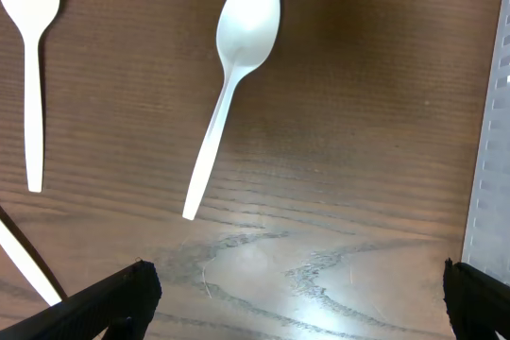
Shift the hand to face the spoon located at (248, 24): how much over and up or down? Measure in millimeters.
left 31 and up 70
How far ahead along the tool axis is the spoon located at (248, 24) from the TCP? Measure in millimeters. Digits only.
149
